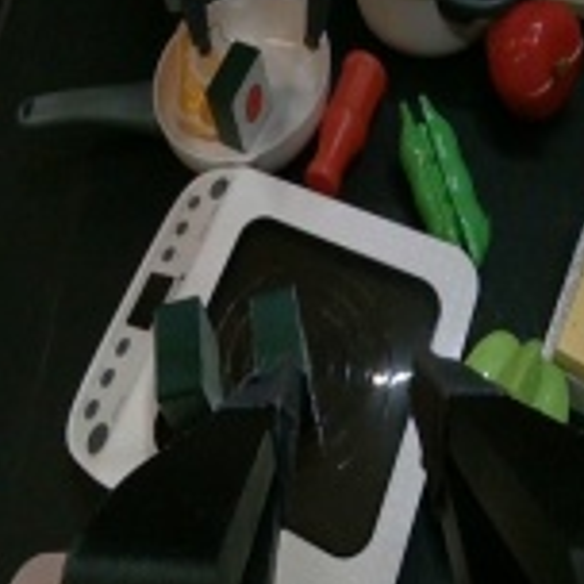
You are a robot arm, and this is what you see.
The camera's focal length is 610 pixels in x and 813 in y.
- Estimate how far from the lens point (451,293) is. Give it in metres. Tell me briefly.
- Looking through the camera, point (451,293) is about 0.339 metres away.
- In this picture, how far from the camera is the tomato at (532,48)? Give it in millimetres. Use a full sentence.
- The range from the camera to the tomato at (532,48) is 390 millimetres.
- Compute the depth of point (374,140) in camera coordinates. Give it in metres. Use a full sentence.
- From where the picture was taken, point (374,140) is about 0.435 metres away.
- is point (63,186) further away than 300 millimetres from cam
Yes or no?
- yes
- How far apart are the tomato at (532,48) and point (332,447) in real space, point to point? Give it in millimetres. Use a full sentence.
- Measured point to point, the tomato at (532,48) and point (332,447) are 238 millimetres apart.
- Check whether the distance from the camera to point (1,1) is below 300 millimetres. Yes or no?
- no
